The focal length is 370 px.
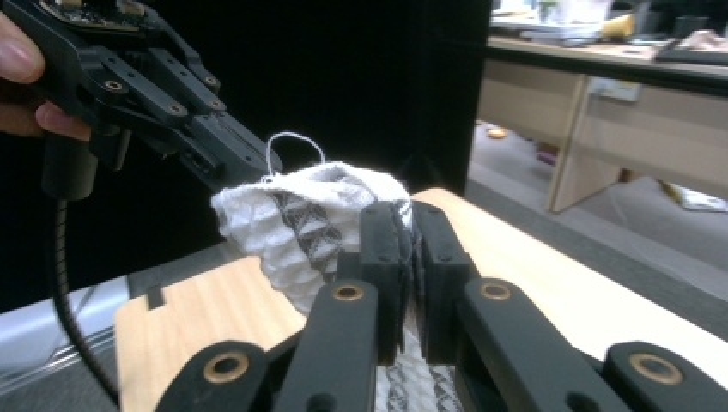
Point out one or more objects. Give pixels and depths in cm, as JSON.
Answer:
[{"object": "cloth", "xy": [301, 220], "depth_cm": 10.6}]

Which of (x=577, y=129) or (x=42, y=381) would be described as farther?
(x=577, y=129)

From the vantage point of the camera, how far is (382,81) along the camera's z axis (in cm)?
141.6

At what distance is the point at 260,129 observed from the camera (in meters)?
1.25

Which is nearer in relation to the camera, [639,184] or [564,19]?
[564,19]

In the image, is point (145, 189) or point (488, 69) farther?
point (488, 69)

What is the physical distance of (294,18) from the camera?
3.770ft

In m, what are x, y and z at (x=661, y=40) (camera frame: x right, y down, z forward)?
(1.330, -0.738, 1.651)

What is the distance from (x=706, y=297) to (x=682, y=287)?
69mm

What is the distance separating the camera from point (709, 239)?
160.0 centimetres

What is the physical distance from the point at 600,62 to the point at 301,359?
146.8 centimetres

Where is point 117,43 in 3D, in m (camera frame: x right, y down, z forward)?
(-0.108, -0.071, 0.162)

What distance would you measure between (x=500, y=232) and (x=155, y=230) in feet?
3.62

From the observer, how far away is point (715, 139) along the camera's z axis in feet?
4.12

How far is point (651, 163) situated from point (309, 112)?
4.321 feet

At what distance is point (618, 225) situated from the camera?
1.69 meters

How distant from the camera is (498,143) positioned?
8.327 ft

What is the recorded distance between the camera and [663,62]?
121.9cm
